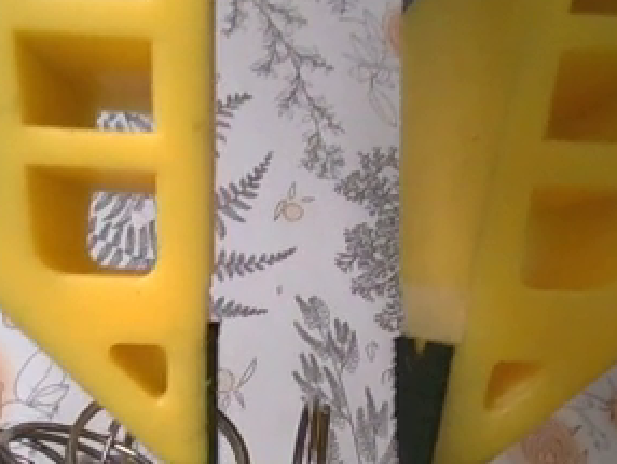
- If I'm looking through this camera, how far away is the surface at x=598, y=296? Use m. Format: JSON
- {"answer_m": 0.08}
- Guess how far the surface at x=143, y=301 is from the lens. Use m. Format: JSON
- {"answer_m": 0.07}
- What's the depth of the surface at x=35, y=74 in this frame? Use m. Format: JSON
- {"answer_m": 0.07}
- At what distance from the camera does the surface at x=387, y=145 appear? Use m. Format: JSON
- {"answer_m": 0.35}
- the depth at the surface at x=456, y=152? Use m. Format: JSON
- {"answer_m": 0.09}
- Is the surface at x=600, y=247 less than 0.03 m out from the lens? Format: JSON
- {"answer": false}
